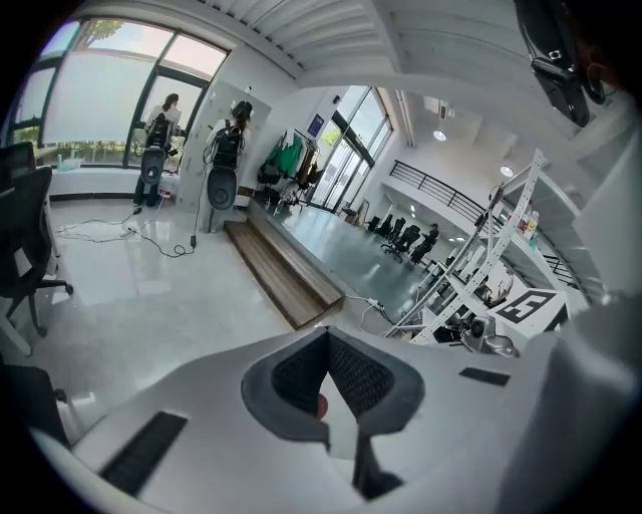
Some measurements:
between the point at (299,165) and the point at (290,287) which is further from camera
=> The point at (299,165)
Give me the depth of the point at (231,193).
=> 1.42 meters
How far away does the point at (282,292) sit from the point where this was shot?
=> 1.37 meters
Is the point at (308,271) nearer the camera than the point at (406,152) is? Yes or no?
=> Yes
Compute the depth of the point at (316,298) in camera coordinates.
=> 1.48 meters
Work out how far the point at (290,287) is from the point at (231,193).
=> 1.19 meters
